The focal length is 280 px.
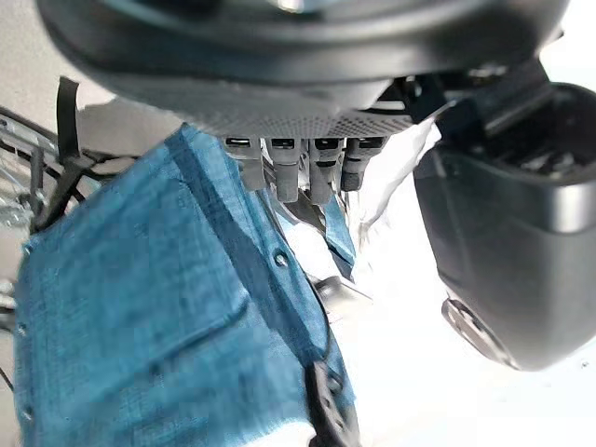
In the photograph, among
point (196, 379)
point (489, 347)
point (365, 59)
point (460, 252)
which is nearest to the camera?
point (365, 59)

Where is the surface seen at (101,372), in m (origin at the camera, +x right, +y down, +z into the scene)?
(-0.261, 0.174, 0.353)

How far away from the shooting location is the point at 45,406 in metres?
0.370

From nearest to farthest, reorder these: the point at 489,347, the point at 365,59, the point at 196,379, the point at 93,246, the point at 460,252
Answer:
1. the point at 365,59
2. the point at 460,252
3. the point at 489,347
4. the point at 196,379
5. the point at 93,246

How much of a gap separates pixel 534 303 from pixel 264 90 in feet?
0.257

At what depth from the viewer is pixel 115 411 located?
1.063ft

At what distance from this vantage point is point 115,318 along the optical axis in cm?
37.9

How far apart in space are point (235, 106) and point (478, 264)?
2.84 inches

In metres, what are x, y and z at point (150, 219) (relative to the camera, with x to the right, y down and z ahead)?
(-0.242, -0.022, 0.426)

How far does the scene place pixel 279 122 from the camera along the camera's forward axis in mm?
79

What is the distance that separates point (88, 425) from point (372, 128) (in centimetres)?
45.6

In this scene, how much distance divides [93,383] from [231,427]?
8.47 inches

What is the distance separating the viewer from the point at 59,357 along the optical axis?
39.4 centimetres

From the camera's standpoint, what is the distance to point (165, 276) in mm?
372

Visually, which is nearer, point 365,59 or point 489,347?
point 365,59

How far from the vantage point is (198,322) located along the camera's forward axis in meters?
0.324

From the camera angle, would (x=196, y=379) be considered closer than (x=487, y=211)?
No

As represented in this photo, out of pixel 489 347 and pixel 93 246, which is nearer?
pixel 489 347

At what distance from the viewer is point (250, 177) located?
15.0cm

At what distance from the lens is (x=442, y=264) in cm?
8.6

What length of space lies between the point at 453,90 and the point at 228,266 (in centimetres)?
31.6

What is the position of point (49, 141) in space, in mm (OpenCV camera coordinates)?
(-610, -217, 657)
